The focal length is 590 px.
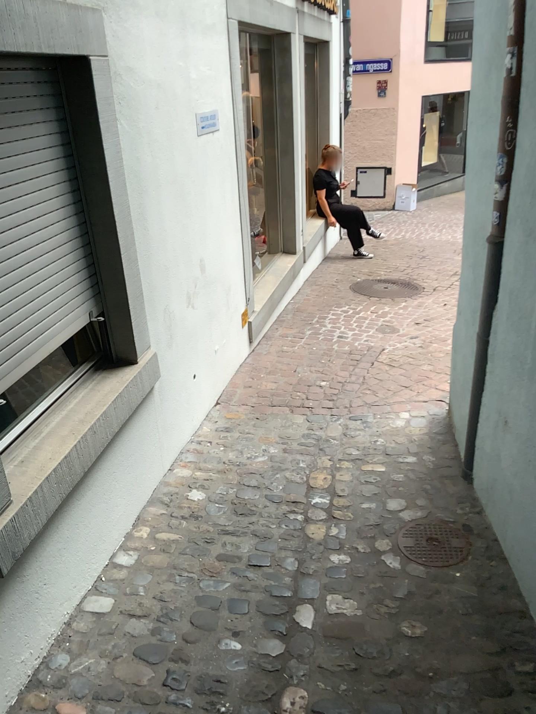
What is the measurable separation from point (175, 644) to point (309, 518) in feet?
2.71

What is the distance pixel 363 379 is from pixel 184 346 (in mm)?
1354

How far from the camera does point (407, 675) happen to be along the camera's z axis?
1.80 m

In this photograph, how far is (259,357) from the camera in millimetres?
4309

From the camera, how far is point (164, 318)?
2.78 metres

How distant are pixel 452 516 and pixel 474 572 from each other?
1.11ft

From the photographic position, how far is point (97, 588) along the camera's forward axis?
2.15 meters

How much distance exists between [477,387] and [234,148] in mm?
2237

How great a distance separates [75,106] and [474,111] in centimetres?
154

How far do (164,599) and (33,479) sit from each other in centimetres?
69

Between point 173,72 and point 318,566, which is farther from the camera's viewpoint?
point 173,72

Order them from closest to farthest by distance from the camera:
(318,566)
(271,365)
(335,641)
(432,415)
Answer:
1. (335,641)
2. (318,566)
3. (432,415)
4. (271,365)

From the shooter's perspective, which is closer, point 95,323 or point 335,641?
point 335,641

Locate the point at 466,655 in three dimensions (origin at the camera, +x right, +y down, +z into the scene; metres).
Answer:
(0.62, 0.95, 1.84)

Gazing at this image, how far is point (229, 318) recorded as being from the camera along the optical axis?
3895 millimetres

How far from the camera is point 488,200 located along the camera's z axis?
2260 mm

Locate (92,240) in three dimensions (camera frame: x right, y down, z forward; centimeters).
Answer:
(-66, -42, 226)

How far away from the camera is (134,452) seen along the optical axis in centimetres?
252

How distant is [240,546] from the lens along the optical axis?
239 cm

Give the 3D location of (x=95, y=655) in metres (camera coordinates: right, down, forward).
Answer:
(-0.55, 0.98, 1.89)

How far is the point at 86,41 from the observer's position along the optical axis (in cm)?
196

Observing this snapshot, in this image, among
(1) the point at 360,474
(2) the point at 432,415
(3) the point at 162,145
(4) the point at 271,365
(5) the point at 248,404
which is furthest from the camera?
(4) the point at 271,365
